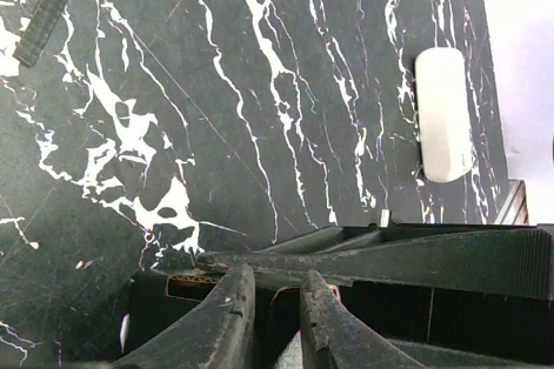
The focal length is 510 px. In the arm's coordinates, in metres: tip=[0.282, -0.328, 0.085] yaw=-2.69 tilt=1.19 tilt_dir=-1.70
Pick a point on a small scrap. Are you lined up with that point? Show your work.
Small scrap: pixel (51, 5)
Where the gripper would land if lowered straight down: (123, 263)
Offset right in the image ~ -0.031 m
Offset up in the image ~ 0.087 m
Image right, in the arm's axes = (cos(yaw), sin(yaw)) = (cos(-2.69), sin(-2.69)) = (-0.900, -0.436)
Image up, in the arm's axes = (-sin(yaw), cos(yaw)) = (0.436, -0.900)
Move = offset right * image right + offset up * image up = -0.031 * (-0.900, -0.436) + 0.087 * (0.436, -0.900) = (0.066, -0.065) m
Target = tip + move = (0.282, -0.328) + (0.066, -0.065) = (0.348, -0.393) m
Distance to move = sqrt(0.066**2 + (-0.065)**2) = 0.093 m
Lined up (within 0.02 m)? 0.093 >= 0.02, so no
